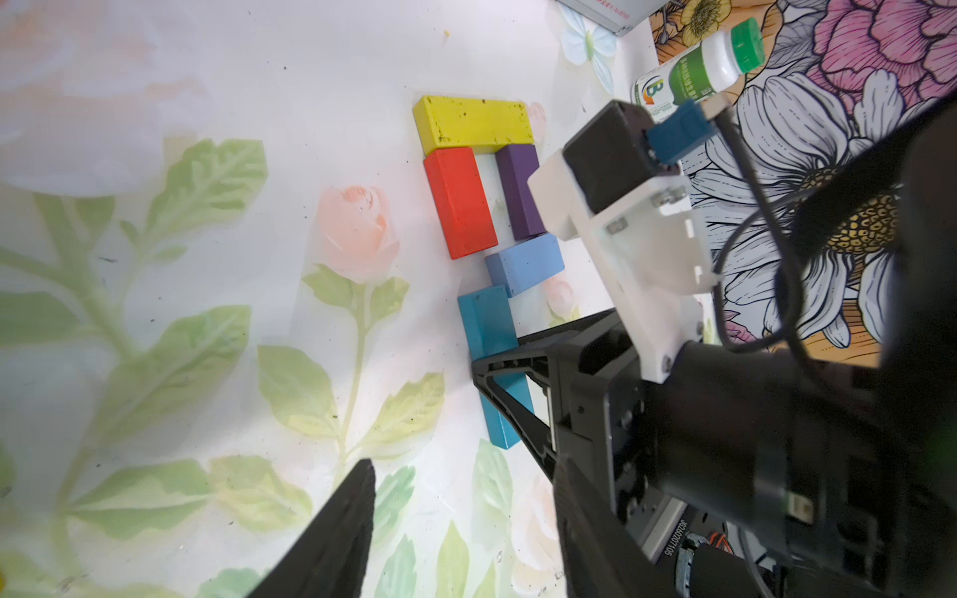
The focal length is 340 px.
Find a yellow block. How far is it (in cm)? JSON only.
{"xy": [483, 125], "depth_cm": 21.8}
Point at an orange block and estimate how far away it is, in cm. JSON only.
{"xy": [456, 190], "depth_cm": 19.9}
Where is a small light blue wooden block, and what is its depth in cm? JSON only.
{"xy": [530, 262], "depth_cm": 23.0}
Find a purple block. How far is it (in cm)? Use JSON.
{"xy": [516, 158], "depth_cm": 23.3}
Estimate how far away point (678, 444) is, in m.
0.119
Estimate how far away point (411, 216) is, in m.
0.197
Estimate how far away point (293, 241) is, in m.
0.159
